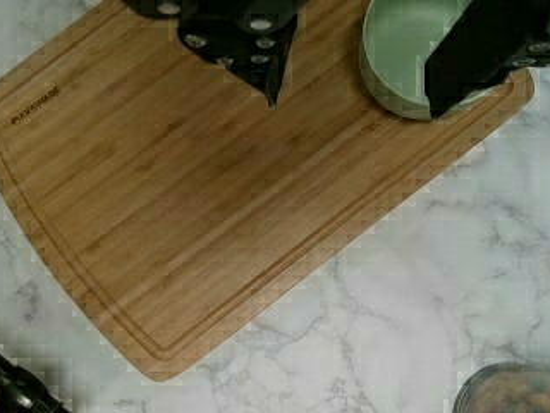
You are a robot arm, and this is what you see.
Q: what depth is the cutting board located at (224, 188) at
Give it in m. Answer in a sentence.
A: It's 0.445 m away.
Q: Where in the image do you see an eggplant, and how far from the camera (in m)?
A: I'd need a view that shows the eggplant, and this one doesn't.
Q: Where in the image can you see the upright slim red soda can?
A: I'd need a view that shows the upright slim red soda can, and this one doesn't.
Q: The point at (43, 138) is how far from the point at (105, 93), in m? Answer in a sentence.
A: My estimate is 0.066 m.
Q: Quick one: depth of the point at (408, 31), in m? Answer in a sentence.
A: Its depth is about 0.453 m.
